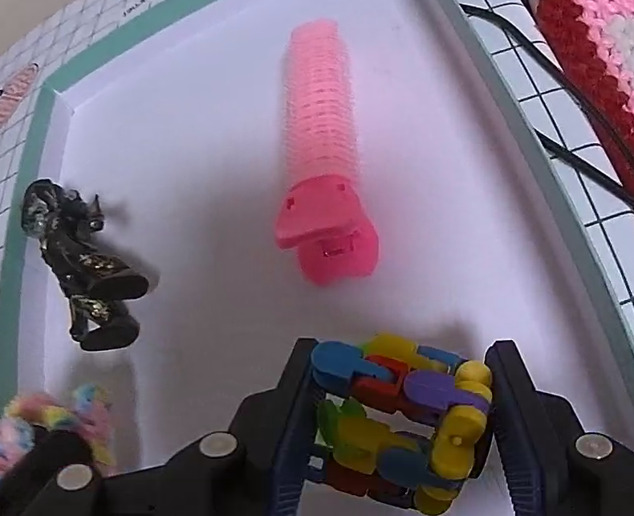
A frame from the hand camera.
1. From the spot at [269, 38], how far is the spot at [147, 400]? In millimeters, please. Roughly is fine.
177
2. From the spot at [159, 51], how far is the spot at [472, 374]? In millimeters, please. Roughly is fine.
251
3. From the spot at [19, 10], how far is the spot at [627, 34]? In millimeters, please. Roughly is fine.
603
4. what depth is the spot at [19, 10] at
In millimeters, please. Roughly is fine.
454
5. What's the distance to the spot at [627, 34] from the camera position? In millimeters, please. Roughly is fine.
170
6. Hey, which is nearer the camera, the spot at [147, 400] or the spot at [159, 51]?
spot at [147, 400]
